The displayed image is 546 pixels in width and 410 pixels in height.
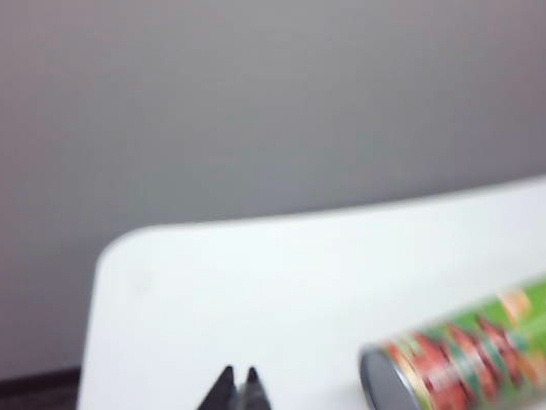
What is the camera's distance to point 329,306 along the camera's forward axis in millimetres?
370

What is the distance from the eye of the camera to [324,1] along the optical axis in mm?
642

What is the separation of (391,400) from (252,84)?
0.527 metres

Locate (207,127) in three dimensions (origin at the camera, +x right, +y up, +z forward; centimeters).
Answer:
(-10.3, 12.1, 72.8)

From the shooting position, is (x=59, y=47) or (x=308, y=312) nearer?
(x=308, y=312)

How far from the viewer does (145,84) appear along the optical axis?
66.4 centimetres

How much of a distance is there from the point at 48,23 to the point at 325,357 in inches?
20.79

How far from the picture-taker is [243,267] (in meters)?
0.413

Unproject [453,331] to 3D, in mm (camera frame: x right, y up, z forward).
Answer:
(104, -73, 269)

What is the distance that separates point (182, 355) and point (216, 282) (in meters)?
0.074

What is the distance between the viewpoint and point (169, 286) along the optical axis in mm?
398

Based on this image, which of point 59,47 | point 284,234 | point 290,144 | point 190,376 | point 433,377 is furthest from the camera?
point 290,144

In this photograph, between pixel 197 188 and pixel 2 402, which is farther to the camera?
pixel 2 402

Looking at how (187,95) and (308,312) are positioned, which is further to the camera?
(187,95)

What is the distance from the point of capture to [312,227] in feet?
1.493

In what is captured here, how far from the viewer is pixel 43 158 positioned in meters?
0.703

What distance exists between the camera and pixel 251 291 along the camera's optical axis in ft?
1.273

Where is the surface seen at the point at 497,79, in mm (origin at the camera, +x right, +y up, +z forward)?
(382, 214, 784)

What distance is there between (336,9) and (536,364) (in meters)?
0.537

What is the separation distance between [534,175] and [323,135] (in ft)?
1.606

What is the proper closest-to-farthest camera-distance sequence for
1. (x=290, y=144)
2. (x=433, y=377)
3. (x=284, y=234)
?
1. (x=433, y=377)
2. (x=284, y=234)
3. (x=290, y=144)

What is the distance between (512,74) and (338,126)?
31.1 cm

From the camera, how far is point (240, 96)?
0.706 metres
